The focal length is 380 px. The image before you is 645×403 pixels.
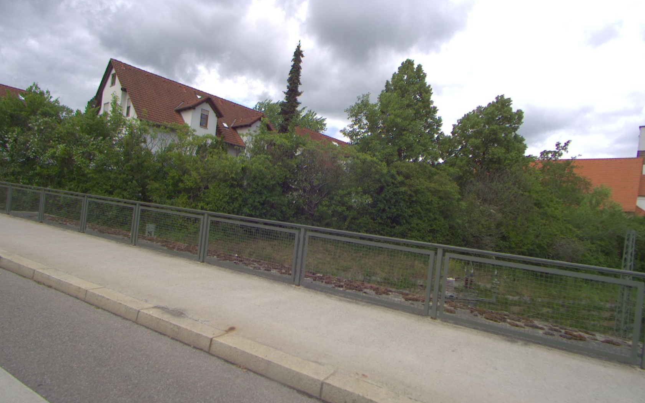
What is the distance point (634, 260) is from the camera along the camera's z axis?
3007 cm

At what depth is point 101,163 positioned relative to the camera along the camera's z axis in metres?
18.8

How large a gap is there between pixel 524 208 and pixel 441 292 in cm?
2463

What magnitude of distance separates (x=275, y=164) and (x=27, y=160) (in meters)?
13.4

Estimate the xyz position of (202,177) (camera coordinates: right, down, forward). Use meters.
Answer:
(-6.53, -1.23, 20.49)

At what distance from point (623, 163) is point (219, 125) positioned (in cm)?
6986

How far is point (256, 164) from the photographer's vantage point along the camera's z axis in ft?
66.2

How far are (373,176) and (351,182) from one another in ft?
4.55

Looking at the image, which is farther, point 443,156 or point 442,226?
point 443,156

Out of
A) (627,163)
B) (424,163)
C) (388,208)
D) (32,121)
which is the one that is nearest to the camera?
(32,121)

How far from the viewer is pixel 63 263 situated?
21.9 ft

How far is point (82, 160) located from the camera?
18431 millimetres

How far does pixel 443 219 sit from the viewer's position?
25079mm

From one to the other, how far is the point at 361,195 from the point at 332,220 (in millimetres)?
2323

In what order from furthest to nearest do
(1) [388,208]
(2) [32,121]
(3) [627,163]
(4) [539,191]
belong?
(3) [627,163], (4) [539,191], (1) [388,208], (2) [32,121]

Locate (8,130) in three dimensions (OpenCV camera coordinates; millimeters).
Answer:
(-15269, -3318, 18069)

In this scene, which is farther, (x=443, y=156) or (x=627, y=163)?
(x=627, y=163)

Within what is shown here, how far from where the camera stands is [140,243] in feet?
32.9

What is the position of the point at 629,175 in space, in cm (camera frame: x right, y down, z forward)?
(5105, -411, 6540)

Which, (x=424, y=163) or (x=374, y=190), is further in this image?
(x=424, y=163)

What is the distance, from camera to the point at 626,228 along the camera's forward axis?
29.5m

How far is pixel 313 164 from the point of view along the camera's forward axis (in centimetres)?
2494

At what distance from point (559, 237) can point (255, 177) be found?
20801 millimetres
